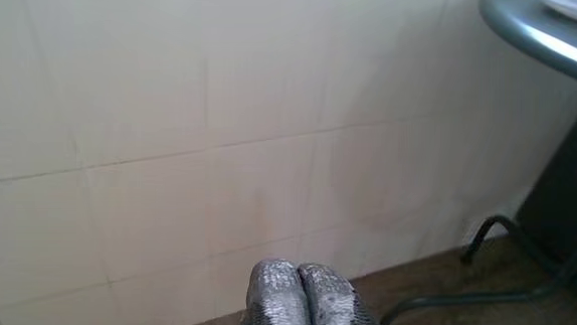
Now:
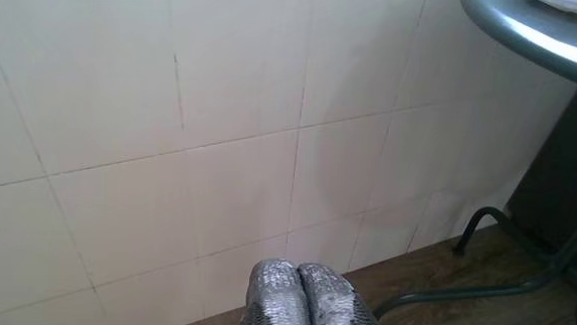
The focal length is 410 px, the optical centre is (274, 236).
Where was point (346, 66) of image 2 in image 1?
[364, 73]
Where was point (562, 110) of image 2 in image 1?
[572, 122]
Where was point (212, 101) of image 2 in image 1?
[235, 102]
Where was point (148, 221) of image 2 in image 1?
[167, 218]
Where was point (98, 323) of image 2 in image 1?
[112, 318]
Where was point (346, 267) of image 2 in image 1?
[357, 271]
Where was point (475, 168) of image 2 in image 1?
[486, 177]
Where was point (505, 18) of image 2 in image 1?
[524, 27]
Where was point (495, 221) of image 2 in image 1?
[504, 230]
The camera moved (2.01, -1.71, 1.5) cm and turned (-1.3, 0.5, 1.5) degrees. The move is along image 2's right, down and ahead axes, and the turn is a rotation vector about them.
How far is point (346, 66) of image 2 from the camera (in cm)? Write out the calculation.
Match in image 1: (364, 73)
Lens distortion: small
With the camera's turn undone = (364, 73) rotated by (1.3, -0.5, -1.5) degrees = (357, 60)
Shift in x = 357 − 346 = 11 px
Pixels from centre = 357 − 274 = 83 px
Depth = (focal length × move right − pixels from centre × move ahead) ÷ shift = (410 × 2.01 − 83 × 1.5) ÷ 11 = (824.1 − 124.5) ÷ 11 = 699.6 ÷ 11 = 63.6 cm
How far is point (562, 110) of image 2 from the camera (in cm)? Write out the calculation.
Match in image 1: (572, 122)
Lens distortion: small
With the camera's turn undone = (572, 122) rotated by (1.3, -0.5, -1.5) degrees = (565, 105)
Shift in y = 105 − 110 = -5 px, too small to triangulate
Estimated depth ≈ 95.3 cm
